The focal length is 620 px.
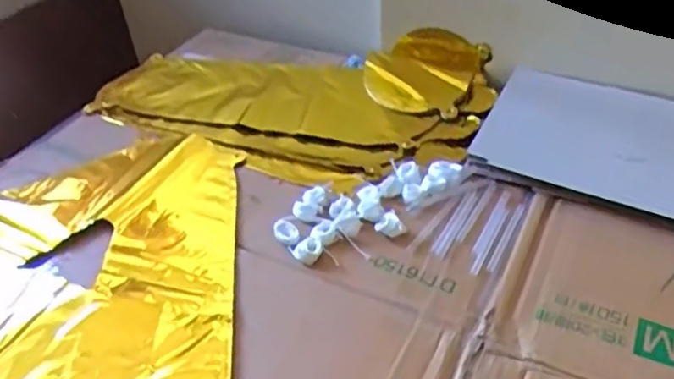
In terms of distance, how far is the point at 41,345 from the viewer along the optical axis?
0.435 meters

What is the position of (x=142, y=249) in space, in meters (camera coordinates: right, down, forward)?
(-0.158, 0.048, 0.507)

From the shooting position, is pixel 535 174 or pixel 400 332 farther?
pixel 535 174

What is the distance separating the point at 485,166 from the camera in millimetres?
550

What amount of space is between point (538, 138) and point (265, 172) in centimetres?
25.4

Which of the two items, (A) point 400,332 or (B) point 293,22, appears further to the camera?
(B) point 293,22

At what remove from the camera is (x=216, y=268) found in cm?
47.9

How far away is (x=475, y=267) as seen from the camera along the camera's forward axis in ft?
1.558

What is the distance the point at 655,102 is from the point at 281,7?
636 millimetres

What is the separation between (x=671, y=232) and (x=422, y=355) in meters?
0.237

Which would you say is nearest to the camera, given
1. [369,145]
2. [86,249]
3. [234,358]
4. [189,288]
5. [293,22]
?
[234,358]

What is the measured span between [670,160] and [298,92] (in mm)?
369

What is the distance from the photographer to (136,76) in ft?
2.473

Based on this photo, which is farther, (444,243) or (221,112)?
(221,112)

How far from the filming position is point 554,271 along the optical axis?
0.468m

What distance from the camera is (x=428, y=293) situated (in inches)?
18.05

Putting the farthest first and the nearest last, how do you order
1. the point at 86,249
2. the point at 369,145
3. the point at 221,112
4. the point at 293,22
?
the point at 293,22, the point at 221,112, the point at 369,145, the point at 86,249

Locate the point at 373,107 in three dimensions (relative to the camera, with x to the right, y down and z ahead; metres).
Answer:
(0.038, -0.085, 0.649)

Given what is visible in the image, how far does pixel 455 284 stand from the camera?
0.464m

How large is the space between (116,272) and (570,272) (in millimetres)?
346

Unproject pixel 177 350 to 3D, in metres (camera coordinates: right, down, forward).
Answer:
(-0.109, 0.110, 0.427)

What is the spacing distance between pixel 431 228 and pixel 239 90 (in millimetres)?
298

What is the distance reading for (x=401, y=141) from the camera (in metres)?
0.602
